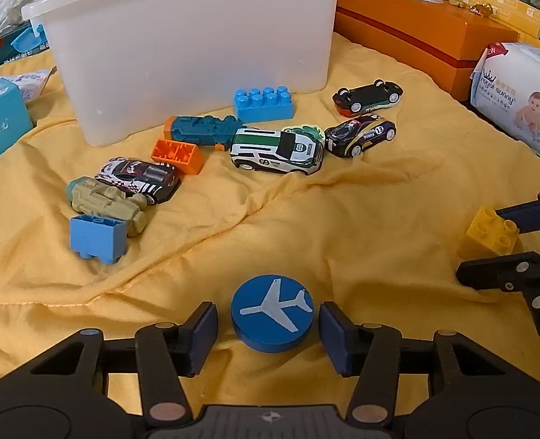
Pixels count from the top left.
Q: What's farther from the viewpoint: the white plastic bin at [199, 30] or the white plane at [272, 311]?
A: The white plastic bin
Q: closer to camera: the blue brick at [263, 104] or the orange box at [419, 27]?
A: The blue brick
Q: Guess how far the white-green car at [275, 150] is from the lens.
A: ~21.3 cm
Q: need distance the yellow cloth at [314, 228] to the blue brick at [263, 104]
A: ~13.3 cm
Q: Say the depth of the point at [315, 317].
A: ~15.2 cm
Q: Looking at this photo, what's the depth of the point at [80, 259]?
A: ~17.3 cm
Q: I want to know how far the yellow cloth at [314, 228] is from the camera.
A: ~18.5 cm
